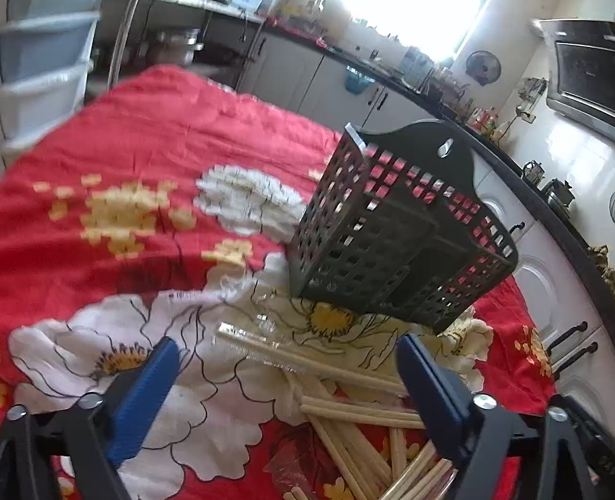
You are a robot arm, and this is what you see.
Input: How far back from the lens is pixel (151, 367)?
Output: 82 millimetres.
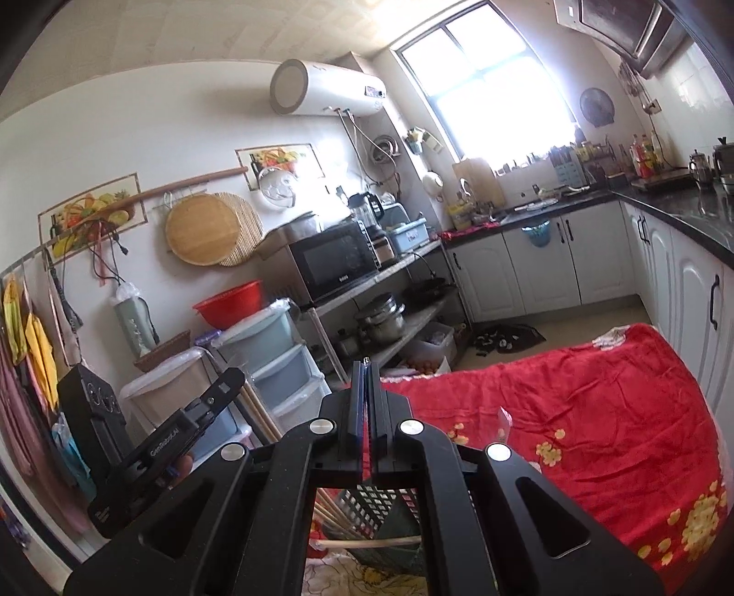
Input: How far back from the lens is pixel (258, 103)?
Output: 1444 millimetres.
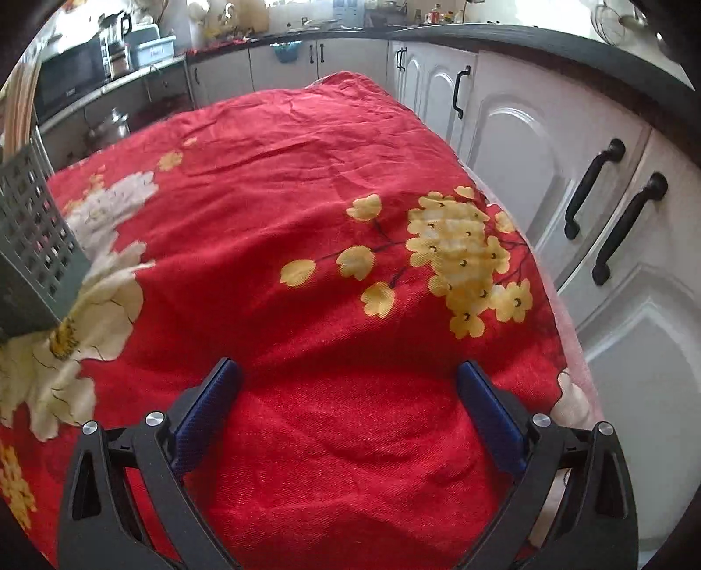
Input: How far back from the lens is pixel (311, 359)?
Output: 99 millimetres.
